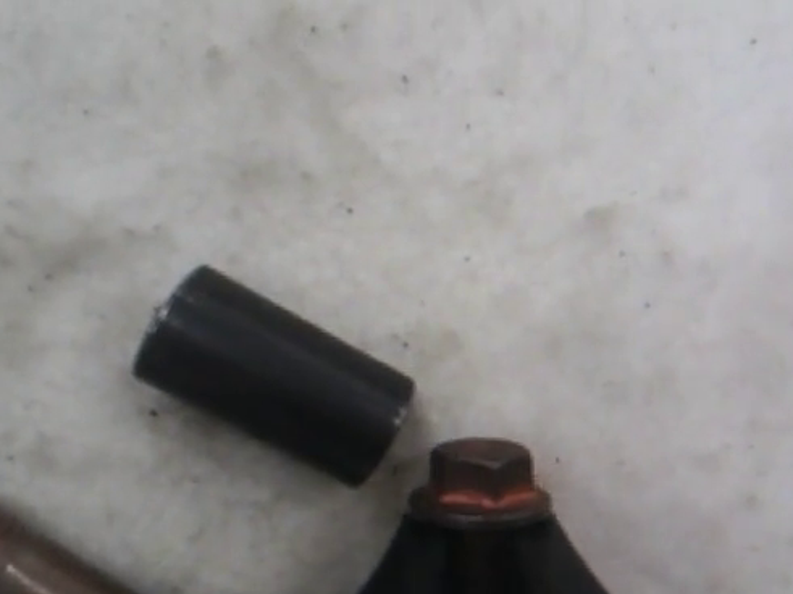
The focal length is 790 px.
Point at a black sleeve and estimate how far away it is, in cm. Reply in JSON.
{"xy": [272, 396], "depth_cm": 10.1}
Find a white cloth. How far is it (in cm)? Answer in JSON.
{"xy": [737, 212], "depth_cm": 13.1}
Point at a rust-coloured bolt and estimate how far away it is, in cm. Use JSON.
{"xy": [478, 478], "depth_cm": 10.5}
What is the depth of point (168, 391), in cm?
10.2
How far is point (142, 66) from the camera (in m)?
0.111
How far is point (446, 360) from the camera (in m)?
0.121
